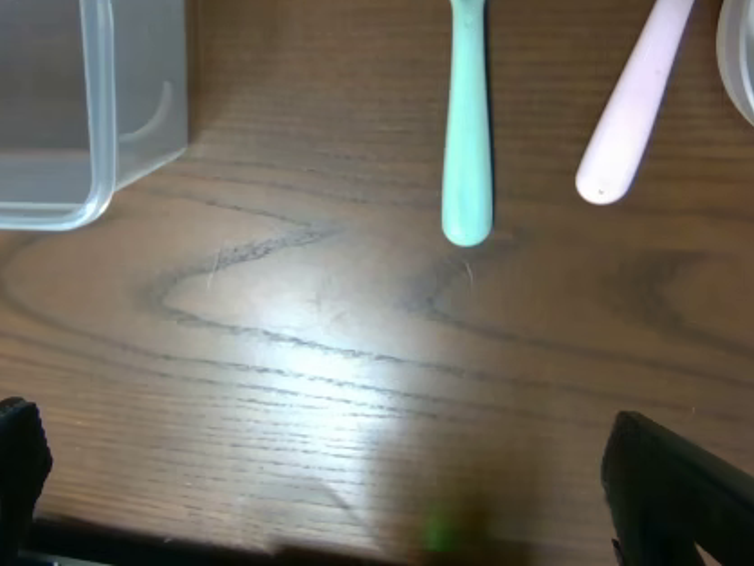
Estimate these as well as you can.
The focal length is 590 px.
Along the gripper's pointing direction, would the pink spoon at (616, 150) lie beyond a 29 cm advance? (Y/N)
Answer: N
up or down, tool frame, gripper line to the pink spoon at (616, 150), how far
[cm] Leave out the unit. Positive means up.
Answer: +0.5
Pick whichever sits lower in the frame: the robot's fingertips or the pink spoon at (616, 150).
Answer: the robot's fingertips
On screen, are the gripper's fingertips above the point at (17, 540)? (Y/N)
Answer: Y
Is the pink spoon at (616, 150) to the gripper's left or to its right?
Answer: right
